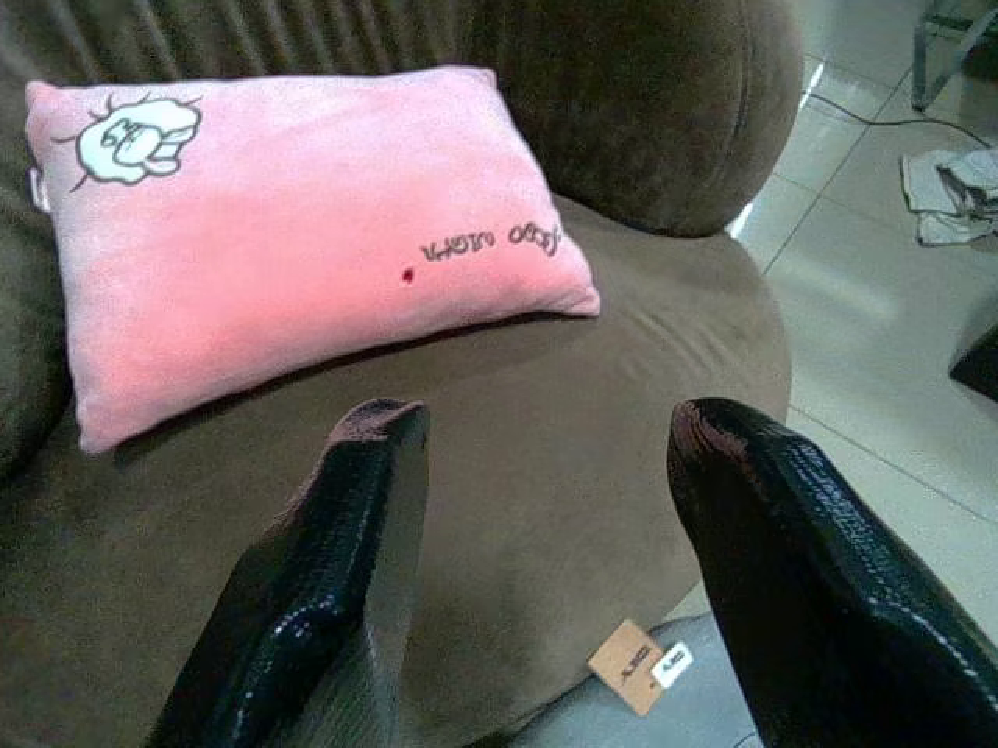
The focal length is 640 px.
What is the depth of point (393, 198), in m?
0.47
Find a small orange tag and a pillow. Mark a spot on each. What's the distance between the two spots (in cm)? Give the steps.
Small orange tag: pixel (626, 661), depth ≈ 43.5 cm
Pillow: pixel (258, 229), depth ≈ 43.6 cm
Gap in the image plane ≈ 38.8 cm
Depth gap = 43.6 - 43.5 = 0.1 cm
Straight-line distance = √(gap in the image plane² + depth gap²) = √(38.8² + 0.1²) = 38.8 cm
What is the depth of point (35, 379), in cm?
47.2
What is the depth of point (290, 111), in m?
0.48
